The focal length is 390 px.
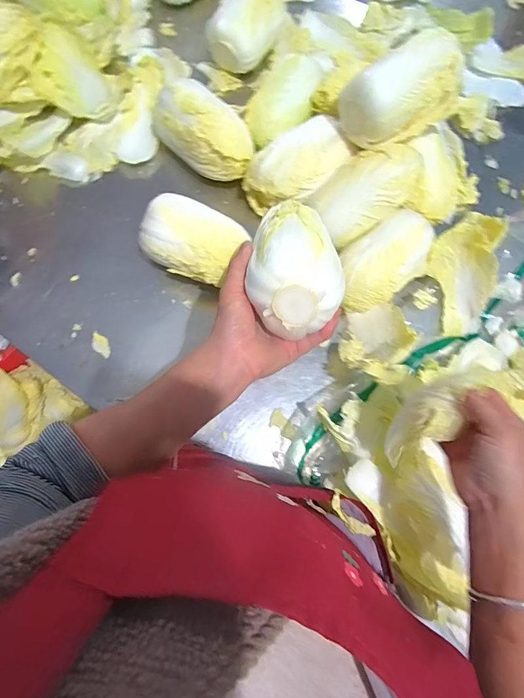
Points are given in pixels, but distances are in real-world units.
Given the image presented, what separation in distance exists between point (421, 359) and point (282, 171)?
0.337 meters

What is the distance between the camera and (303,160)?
580 millimetres

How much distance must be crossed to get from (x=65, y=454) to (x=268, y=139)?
546 millimetres

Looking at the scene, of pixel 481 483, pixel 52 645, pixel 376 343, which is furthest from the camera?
pixel 376 343

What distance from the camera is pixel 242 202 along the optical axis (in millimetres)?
670

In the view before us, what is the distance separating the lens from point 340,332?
0.601 meters

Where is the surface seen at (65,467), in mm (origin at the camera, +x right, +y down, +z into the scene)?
(-150, 90, 299)

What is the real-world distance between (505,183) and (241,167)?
473 millimetres

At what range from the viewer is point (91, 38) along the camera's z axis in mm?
673

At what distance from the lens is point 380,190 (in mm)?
530

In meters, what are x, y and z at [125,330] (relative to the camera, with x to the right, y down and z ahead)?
(-0.206, -0.027, 0.589)

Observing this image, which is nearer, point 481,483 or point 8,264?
point 481,483

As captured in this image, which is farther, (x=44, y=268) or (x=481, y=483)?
(x=44, y=268)

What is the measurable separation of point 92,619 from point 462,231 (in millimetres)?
590

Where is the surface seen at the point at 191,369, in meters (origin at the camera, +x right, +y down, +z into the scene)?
(-0.059, 0.017, 0.330)

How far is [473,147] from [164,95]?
1.809ft

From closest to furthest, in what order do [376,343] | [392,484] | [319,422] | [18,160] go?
[392,484]
[319,422]
[376,343]
[18,160]

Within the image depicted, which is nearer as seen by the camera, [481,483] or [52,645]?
[52,645]

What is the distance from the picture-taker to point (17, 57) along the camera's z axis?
643mm

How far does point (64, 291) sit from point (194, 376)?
385 mm

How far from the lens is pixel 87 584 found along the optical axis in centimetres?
16.5

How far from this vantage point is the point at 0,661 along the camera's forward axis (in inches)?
5.24

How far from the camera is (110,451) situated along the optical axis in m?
0.310
